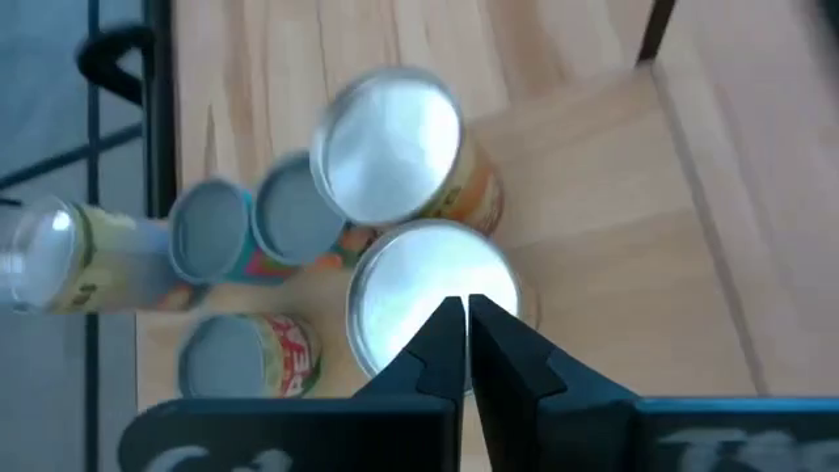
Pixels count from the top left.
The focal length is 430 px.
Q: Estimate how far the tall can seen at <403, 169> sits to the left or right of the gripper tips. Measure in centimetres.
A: left 1.9 centimetres
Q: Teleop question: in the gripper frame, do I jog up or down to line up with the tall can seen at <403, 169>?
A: up
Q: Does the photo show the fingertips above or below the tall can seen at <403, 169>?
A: below
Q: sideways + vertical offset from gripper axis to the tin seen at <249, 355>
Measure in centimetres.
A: left 10.6 centimetres, down 8.4 centimetres
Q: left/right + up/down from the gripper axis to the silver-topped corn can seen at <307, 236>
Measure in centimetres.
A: left 7.4 centimetres, down 2.2 centimetres
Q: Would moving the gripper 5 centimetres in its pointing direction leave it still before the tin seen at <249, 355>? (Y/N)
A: Y
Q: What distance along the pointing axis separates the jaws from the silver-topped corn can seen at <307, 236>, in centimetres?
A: around 12.1 centimetres
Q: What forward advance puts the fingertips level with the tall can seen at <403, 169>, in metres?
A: around 0.073 metres
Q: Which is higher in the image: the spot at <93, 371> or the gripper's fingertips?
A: the gripper's fingertips
